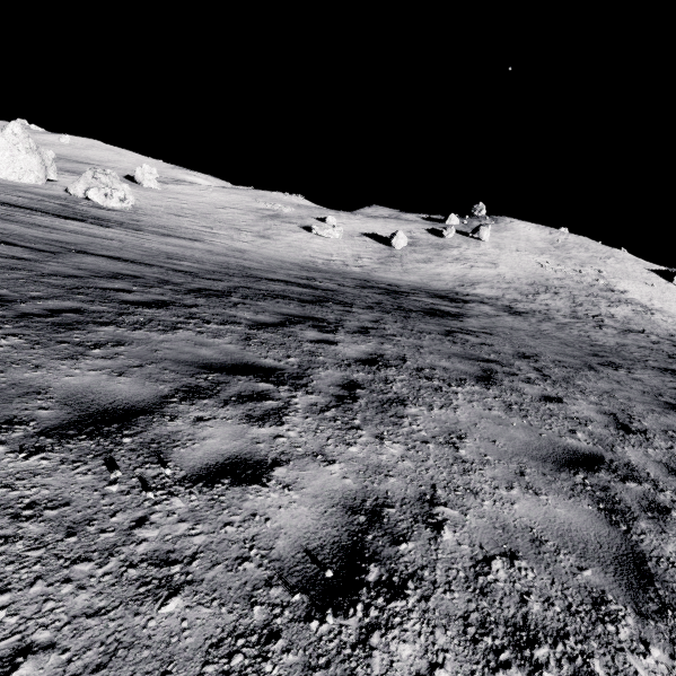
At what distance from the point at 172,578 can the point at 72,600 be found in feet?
1.34

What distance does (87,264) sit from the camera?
28.3 ft

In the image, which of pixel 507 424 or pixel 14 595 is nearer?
pixel 14 595

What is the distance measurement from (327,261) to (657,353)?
83.0 ft

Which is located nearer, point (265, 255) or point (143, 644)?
point (143, 644)

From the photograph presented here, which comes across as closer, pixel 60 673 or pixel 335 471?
pixel 60 673

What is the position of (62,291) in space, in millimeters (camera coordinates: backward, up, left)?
(-5933, 767, 4571)

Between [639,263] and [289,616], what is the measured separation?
83.6m

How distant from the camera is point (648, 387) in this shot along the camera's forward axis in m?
9.35

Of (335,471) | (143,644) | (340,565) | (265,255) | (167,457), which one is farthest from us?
(265,255)

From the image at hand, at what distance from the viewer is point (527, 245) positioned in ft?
199

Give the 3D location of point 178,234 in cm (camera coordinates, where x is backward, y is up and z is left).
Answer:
(-2663, 768, 1179)

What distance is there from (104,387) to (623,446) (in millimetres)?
6325

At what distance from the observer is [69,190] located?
30.2 m

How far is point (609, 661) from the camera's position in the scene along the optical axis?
1916 millimetres

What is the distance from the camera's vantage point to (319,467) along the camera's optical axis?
2.92 metres

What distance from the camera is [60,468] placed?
2263mm

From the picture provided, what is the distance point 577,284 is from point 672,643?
165ft

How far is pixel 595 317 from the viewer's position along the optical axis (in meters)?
29.6

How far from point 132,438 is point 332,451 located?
62.9 inches

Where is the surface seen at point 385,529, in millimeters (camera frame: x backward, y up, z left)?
(-2440, -1300, -320)

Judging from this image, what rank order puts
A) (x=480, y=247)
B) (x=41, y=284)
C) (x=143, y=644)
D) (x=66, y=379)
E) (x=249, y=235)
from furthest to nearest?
(x=480, y=247) → (x=249, y=235) → (x=41, y=284) → (x=66, y=379) → (x=143, y=644)

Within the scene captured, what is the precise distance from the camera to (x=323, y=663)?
159cm
